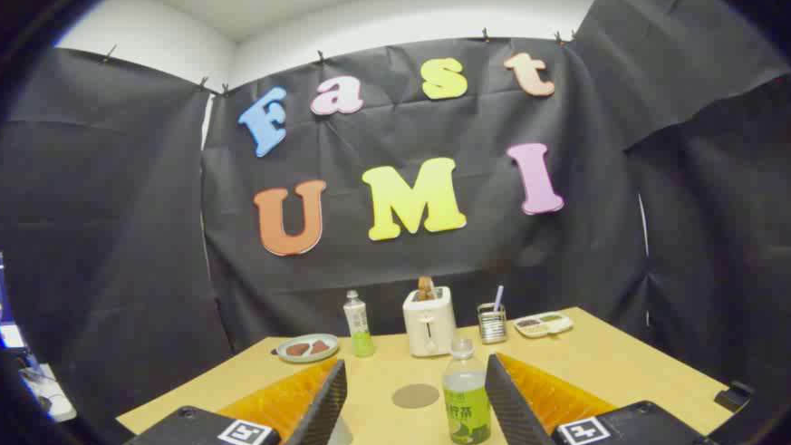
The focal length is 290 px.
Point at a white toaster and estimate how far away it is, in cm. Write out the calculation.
Location: (429, 321)
Endpoints: (405, 326), (454, 318)
Size in pixels = √((454 − 405)² + (326 − 318)²) = 50 px
Physical size ≈ 12.4 cm
Depth = focal length × physical size / size in pixels = 290 × 12.4 / 50 = 71.9 cm
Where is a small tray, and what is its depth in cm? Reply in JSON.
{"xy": [543, 324], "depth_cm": 73.6}
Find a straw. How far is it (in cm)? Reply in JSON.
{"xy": [498, 297], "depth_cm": 80.7}
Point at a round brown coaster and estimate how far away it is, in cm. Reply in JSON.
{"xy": [415, 395], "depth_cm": 49.4}
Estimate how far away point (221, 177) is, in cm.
104.8
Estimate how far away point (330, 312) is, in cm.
100.1
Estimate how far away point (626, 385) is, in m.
0.331
